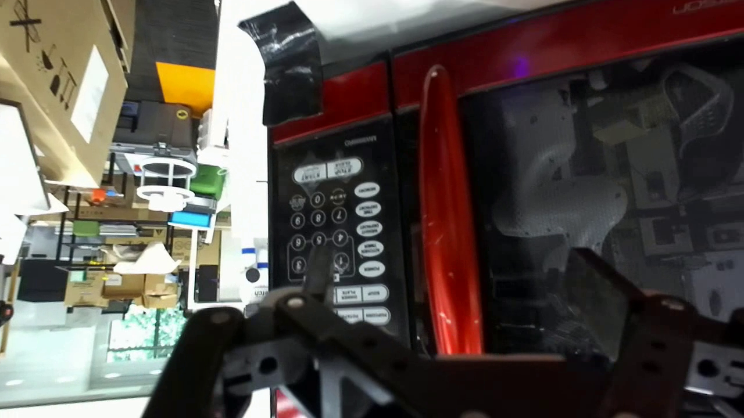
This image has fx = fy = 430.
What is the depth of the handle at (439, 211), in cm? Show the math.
Actual span ≈ 2.8 cm
Edges: (420, 213), (472, 208)
Span in the image = √((472 − 420)² + (213 − 208)²) = 52 px
Distance from the camera = focal length × actual span ÷ span in the image = 430 × 2.8 ÷ 52 = 23.2 cm
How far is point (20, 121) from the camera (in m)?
0.789
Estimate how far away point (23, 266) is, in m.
3.556
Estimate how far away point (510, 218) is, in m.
0.251
